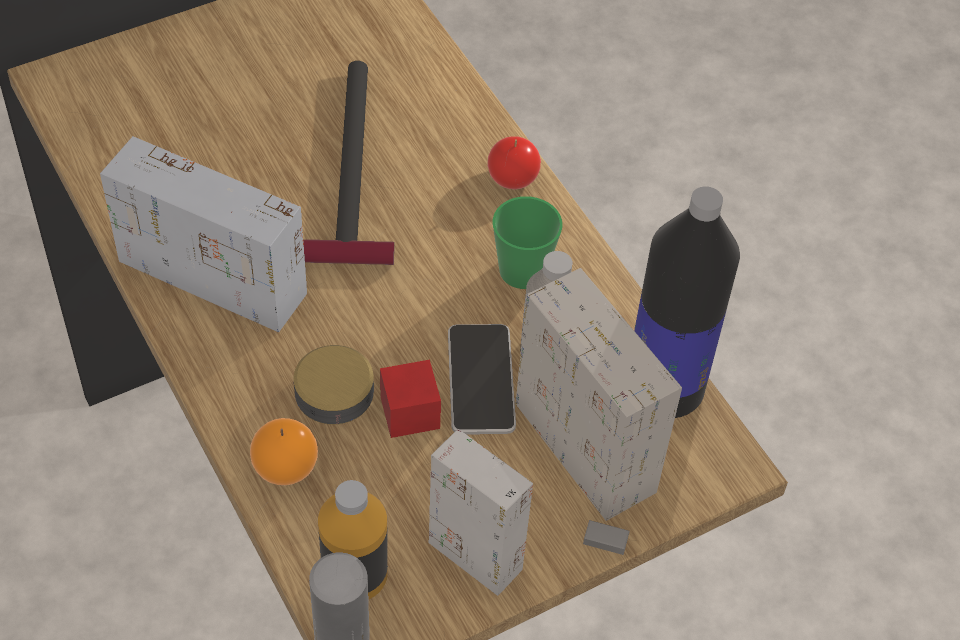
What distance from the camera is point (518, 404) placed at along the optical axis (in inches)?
70.02

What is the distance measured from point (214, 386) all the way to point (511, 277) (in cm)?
35.3

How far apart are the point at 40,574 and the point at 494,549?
1.123 metres

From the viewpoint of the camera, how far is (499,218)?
6.063 ft

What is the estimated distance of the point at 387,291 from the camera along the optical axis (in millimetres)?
1872

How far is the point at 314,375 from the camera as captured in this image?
5.762 feet

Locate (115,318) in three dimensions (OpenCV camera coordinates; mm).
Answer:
(-556, -2, 2520)

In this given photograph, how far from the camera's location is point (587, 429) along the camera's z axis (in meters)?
1.642

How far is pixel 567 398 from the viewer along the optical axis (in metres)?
1.653

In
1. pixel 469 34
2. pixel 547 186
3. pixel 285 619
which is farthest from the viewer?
pixel 469 34

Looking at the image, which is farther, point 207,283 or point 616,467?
point 207,283

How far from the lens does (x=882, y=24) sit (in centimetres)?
325.9

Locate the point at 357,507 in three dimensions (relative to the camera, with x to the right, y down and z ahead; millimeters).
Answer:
(-113, 173, 1527)

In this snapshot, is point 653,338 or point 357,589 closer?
point 357,589

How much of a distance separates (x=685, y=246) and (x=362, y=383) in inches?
15.29

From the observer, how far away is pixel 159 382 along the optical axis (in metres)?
2.685

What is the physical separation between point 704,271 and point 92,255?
1114 mm
